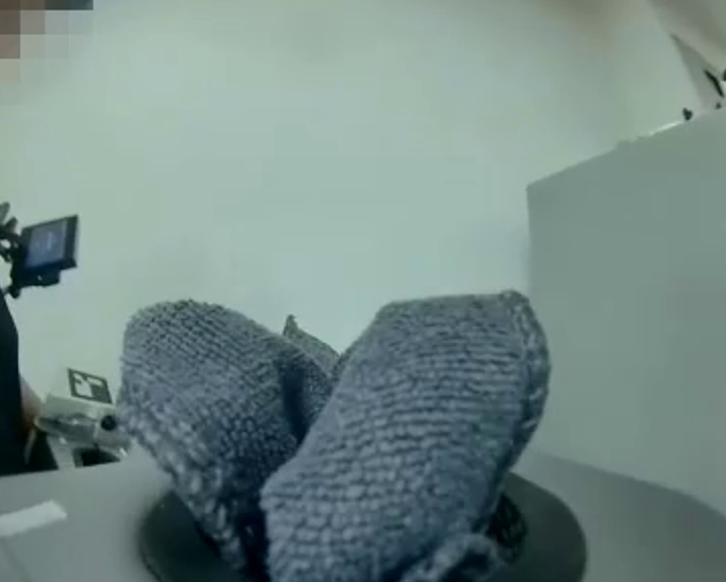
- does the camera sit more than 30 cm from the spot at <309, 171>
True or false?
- true
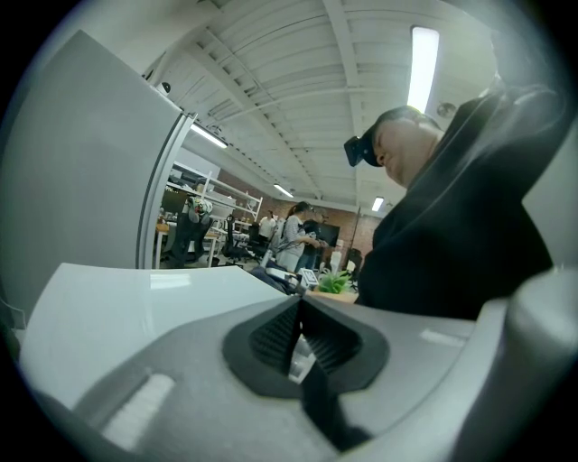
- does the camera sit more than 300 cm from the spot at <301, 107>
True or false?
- false
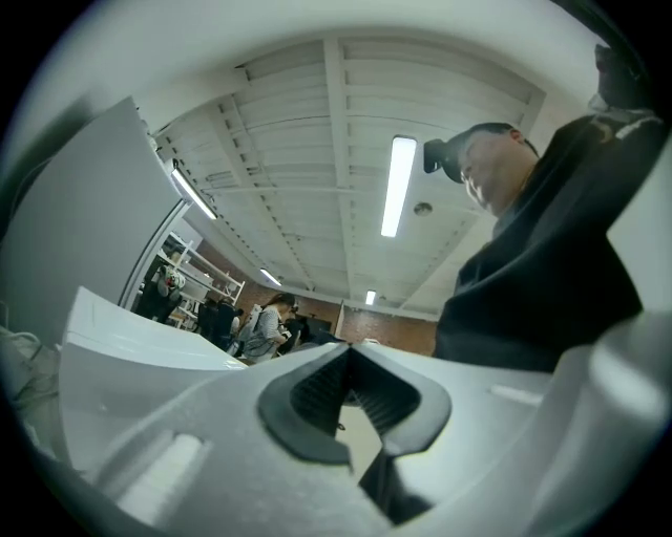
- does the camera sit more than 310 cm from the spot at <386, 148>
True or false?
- false
